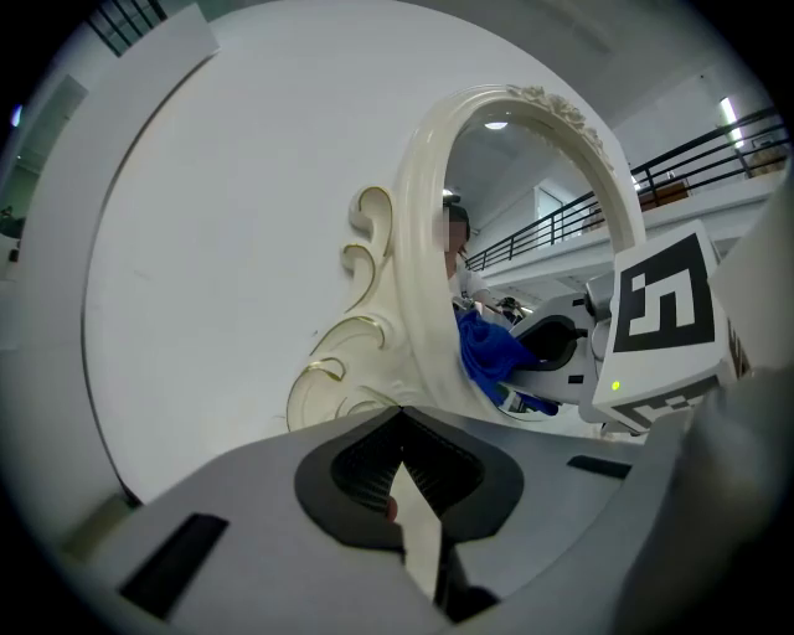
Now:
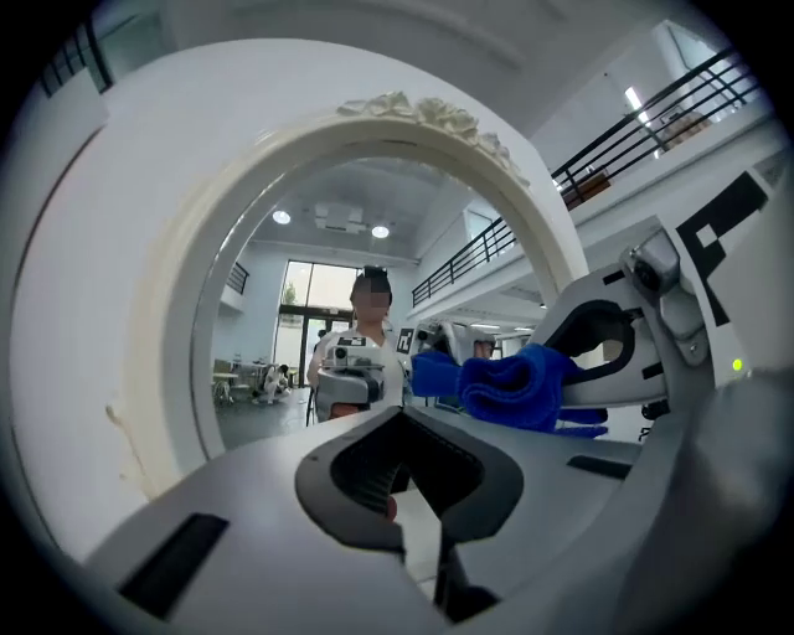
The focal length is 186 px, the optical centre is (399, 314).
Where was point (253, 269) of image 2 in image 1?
hidden
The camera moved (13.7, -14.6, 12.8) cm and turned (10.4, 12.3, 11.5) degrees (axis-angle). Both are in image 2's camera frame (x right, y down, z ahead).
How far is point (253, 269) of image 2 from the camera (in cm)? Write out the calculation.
Same point in image 1: hidden, so can't triangulate
Depth ≈ 501.4 cm
